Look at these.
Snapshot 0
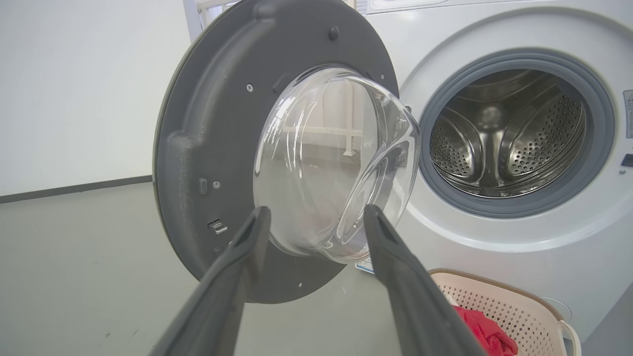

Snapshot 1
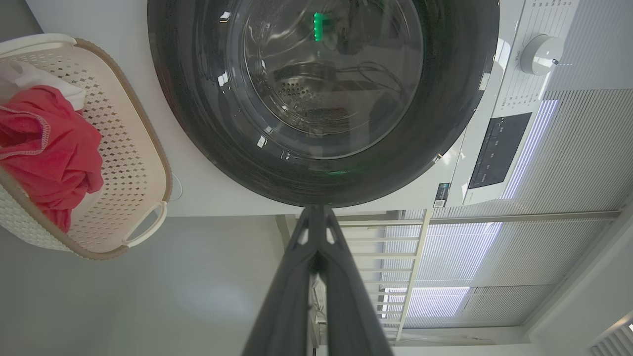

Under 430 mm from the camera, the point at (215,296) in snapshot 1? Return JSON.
{"value": false}
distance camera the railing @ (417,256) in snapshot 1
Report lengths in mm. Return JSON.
{"value_mm": 1902}
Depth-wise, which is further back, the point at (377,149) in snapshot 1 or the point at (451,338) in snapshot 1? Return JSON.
{"value": "point at (451,338) in snapshot 1"}
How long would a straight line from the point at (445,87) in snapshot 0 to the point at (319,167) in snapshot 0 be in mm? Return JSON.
{"value_mm": 344}
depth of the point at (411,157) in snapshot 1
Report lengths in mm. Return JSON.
{"value_mm": 406}
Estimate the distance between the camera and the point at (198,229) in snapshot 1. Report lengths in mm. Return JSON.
{"value_mm": 768}
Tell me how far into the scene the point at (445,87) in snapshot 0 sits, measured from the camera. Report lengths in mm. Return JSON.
{"value_mm": 462}
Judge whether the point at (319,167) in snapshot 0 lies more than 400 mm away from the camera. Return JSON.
{"value": false}
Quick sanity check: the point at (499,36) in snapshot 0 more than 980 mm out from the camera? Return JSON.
{"value": false}
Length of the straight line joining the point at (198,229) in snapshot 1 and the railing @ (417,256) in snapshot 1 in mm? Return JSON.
{"value_mm": 1706}
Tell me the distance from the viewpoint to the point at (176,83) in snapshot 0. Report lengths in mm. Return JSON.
{"value_mm": 197}
